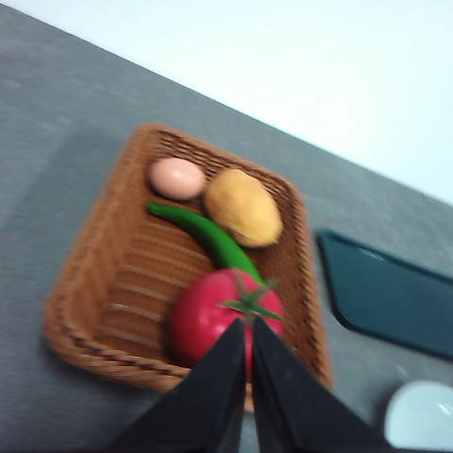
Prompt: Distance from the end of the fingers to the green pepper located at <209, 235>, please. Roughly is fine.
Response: 286 mm

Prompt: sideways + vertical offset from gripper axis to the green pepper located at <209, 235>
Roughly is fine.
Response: 39 mm left / 79 mm down

